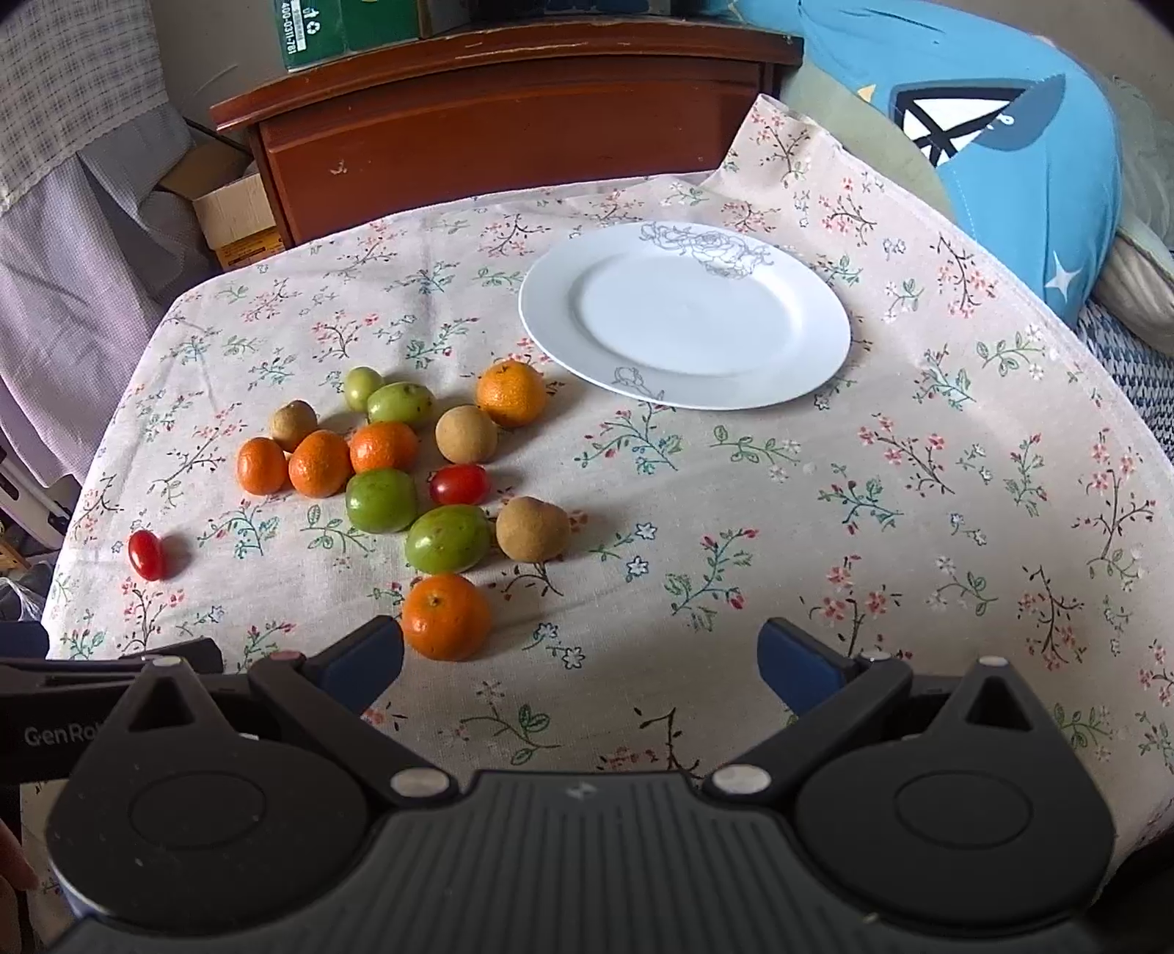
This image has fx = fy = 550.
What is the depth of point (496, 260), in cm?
37.3
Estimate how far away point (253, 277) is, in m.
0.393
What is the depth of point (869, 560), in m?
0.213
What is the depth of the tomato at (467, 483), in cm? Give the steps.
Real size: about 2.7 cm
Opposite edges: (428, 485), (490, 483)
Size in pixels = sqrt((490 - 428)^2 + (485 - 483)^2) = 62 px
Depth = focal length * real size / size in pixels = 550 * 2.7 / 62 = 24.0 cm
